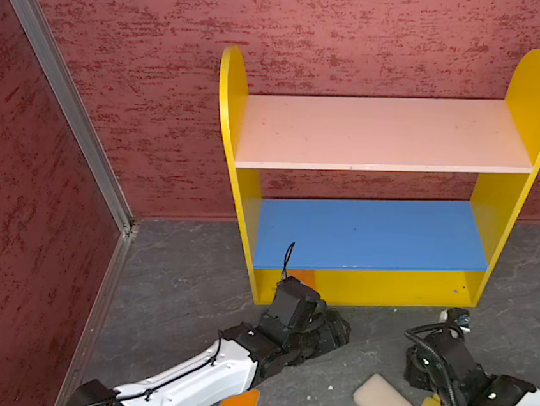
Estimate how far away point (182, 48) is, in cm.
91.0
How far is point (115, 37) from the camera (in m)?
0.90
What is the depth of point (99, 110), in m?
1.03
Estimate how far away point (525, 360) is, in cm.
98.3
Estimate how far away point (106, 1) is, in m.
0.85
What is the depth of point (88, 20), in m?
0.88
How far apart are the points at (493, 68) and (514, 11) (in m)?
0.11
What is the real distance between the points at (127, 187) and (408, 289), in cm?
75.5
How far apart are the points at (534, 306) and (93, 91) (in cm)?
109.1
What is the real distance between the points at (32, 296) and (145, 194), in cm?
41.4
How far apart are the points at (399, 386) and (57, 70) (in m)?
0.94
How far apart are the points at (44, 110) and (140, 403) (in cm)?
74.3
